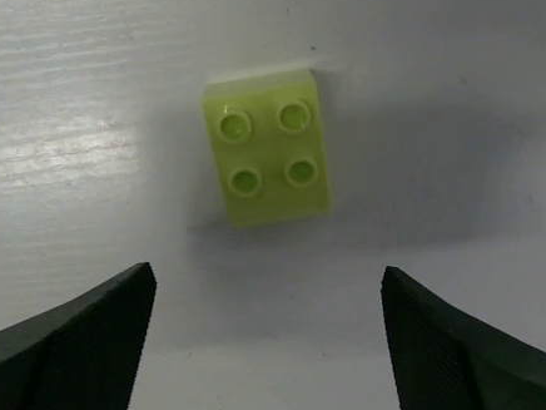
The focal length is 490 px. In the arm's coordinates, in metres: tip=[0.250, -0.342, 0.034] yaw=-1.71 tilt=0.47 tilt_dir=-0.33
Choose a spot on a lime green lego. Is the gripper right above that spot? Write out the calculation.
Lime green lego: pixel (267, 146)
Going straight down, the gripper lands at: (262, 239)
Gap right in the image ≈ 0.001 m
Gap up in the image ≈ 0.038 m
Image right, in the arm's axes = (cos(yaw), sin(yaw)) = (cos(-1.71), sin(-1.71)) = (-0.139, -0.990)
Image up, in the arm's axes = (-sin(yaw), cos(yaw)) = (0.990, -0.139)
Move = gap right × image right + gap up × image up = 0.001 × (-0.139, -0.990) + 0.038 × (0.990, -0.139) = (0.037, -0.006) m
New position = tip + move = (0.250, -0.342) + (0.037, -0.006) = (0.287, -0.348) m
Distance to move = √(0.037² + (-0.006)²) = 0.037 m
Lined up (within 0.02 m)? 0.037 ≥ 0.02, so no
